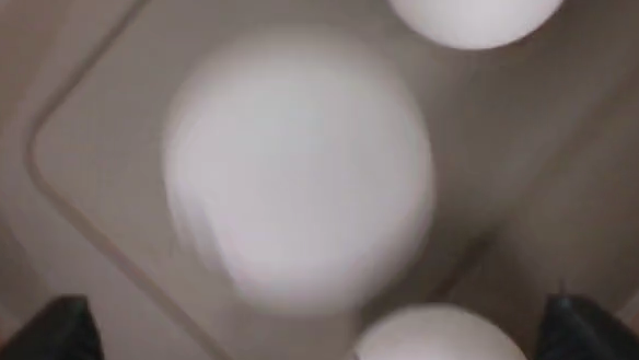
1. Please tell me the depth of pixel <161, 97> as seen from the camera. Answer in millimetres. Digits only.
241
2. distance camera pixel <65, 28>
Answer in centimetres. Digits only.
24.7
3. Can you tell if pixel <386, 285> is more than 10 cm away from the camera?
Yes
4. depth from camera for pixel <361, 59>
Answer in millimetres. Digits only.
232
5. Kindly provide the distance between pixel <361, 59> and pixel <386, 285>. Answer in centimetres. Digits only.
5.3
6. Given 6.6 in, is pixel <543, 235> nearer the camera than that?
No
